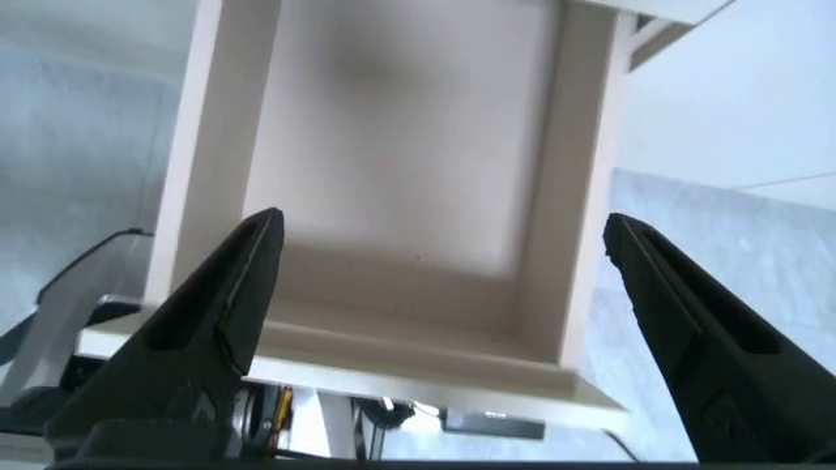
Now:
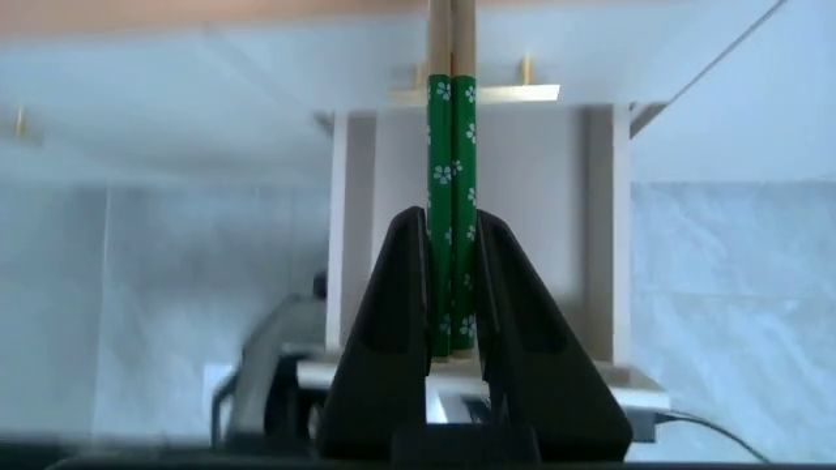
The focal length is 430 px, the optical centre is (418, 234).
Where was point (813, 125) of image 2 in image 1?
[801, 111]
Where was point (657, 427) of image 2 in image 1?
[546, 427]
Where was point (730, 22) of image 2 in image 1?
out of view
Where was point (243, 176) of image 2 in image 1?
[72, 49]
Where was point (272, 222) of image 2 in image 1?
[122, 132]
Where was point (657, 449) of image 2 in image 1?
[542, 445]
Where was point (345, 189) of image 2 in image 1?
[209, 59]
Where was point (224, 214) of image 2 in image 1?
[48, 109]
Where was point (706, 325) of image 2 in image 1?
[610, 323]
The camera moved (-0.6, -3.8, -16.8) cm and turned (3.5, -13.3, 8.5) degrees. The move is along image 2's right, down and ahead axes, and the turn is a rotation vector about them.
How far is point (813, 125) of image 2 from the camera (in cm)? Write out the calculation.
Match in image 1: (801, 111)
Lens distortion: small
Without the rotation = (801, 111) rotated by (-3.5, 13.3, -8.5) degrees = (987, 30)
Shift in x = 987 - 813 = 174 px
Pixels from centre = 987 - 418 = 569 px
Depth = (focal length * move right - pixels from centre * move ahead) / shift = (430 * (-0.6) - 569 * (-16.8)) / 174 = (-258 - (-9559.2)) / 174 = 9301.2 / 174 = 53.5 cm
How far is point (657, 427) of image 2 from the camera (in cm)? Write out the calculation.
Match in image 1: (546, 427)
Lens distortion: small
Without the rotation = (546, 427) rotated by (-3.5, 13.3, -8.5) degrees = (706, 452)
Shift in x = 706 - 657 = 49 px
Pixels from centre = 706 - 418 = 288 px
Depth = (focal length * move right - pixels from centre * move ahead) / shift = (430 * (-0.6) - 288 * (-16.8)) / 49 = (-258 - (-4838.4)) / 49 = 4580.4 / 49 = 93.5 cm
